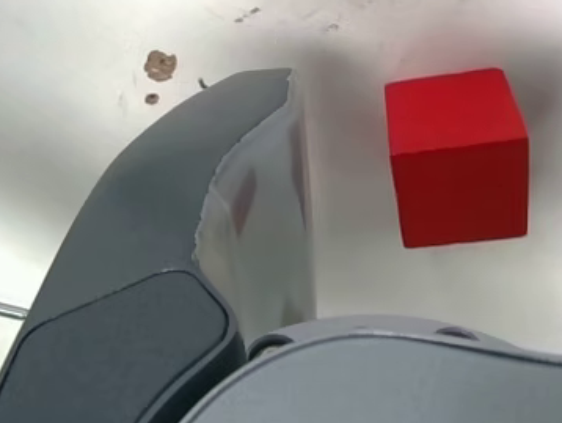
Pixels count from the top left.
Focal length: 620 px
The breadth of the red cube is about 0.038 m.
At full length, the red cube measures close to 0.055 m.
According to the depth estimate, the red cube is 0.175 m from the camera.
